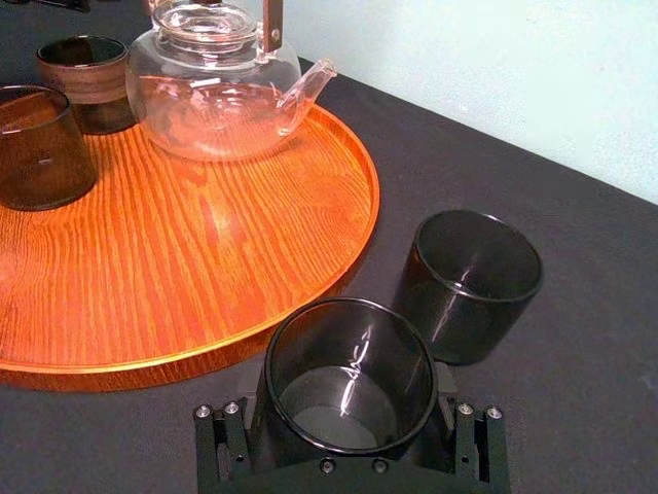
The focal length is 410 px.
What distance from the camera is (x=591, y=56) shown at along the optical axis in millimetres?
342

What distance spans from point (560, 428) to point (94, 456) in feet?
0.728

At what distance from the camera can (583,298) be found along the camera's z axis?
267 mm

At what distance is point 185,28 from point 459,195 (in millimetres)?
246

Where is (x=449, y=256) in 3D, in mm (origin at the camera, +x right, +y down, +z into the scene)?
(73, 2, 251)

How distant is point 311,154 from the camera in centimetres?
35.7

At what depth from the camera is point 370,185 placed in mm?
322

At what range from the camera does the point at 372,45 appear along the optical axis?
46.7 centimetres

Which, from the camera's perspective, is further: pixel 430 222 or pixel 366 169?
pixel 366 169

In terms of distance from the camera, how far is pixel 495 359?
0.750 ft

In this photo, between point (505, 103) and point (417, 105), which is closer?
point (505, 103)

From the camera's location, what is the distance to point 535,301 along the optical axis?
26.2 centimetres

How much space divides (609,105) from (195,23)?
0.350 metres

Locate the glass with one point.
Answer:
[349,384]

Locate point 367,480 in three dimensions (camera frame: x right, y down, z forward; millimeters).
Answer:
(11, 67, 119)

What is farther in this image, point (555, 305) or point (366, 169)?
point (366, 169)

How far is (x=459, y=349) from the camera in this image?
0.705 ft
